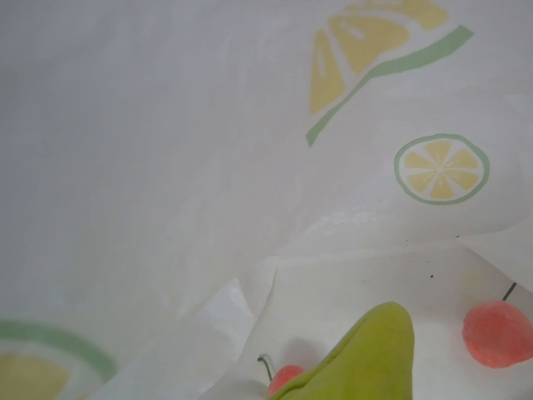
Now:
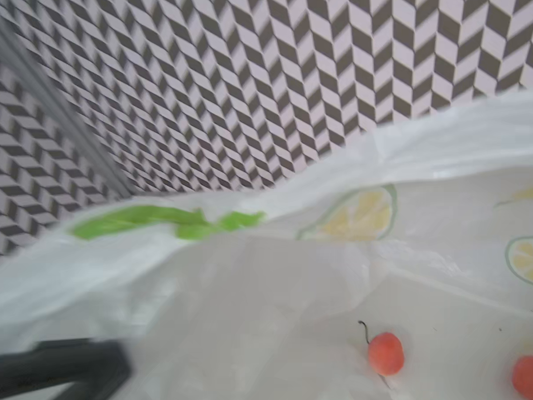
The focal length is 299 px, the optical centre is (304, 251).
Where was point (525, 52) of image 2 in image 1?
out of view
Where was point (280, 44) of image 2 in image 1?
out of view
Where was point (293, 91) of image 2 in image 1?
out of view
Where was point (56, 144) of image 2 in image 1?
out of view
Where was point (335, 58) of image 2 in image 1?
out of view
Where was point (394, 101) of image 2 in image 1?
out of view
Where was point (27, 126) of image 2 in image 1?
out of view
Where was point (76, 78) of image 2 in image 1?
out of view
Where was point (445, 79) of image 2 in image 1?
out of view
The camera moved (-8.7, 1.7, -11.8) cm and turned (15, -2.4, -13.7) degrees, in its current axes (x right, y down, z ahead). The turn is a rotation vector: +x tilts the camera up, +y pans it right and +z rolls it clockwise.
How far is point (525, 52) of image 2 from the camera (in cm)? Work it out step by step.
Match in image 1: out of view, so can't triangulate
Depth by eye ≈ 31.2 cm
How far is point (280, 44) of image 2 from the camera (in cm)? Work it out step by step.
Match in image 1: out of view, so can't triangulate
Depth by eye ≈ 37.2 cm
